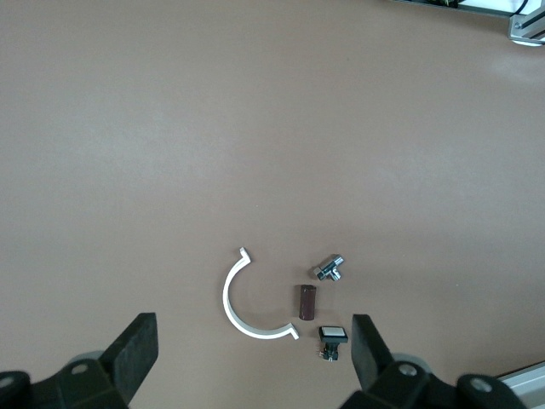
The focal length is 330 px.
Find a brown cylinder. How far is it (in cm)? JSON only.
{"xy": [307, 302], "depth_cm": 61.4}
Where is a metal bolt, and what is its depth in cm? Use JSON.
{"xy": [481, 385], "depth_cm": 9.4}
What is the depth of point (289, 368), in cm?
64.5
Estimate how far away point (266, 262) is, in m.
0.627
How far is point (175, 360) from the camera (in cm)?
63.1
